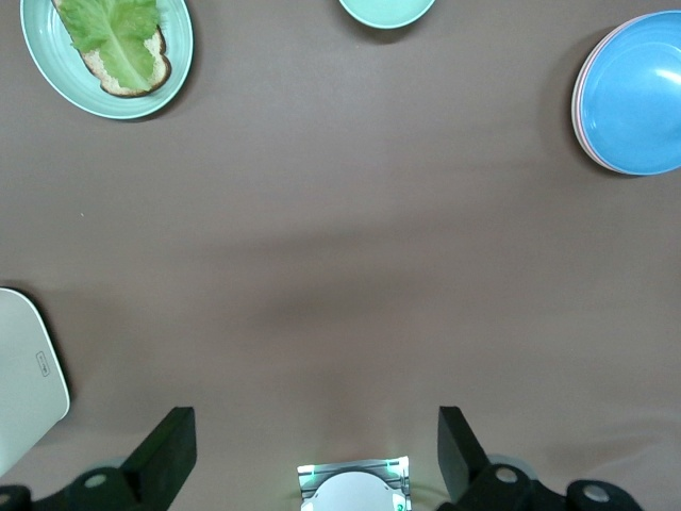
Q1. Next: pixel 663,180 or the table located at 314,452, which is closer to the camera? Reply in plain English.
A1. Pixel 663,180 sits closer.

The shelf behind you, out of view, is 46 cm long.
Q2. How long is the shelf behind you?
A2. The shelf behind me is 46 cm long.

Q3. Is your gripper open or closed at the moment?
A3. My gripper is open.

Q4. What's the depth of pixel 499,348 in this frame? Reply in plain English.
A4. 66.3 centimetres, roughly.

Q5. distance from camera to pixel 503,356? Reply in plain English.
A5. Around 66.7 centimetres.

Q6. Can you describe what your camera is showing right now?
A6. I see a grey-brown surface with a lettuce leaf on a slice of bread on a light green plate, another light green dish, a blue dish with a pale rim beneath it, a white rounded object at the left, and my black gripper fingers at the bottom.

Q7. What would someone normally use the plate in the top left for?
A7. A plate is normally used for serving and holding food.

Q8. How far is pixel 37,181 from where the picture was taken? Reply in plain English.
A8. Roughly 56.1 centimetres from the viewpoint.

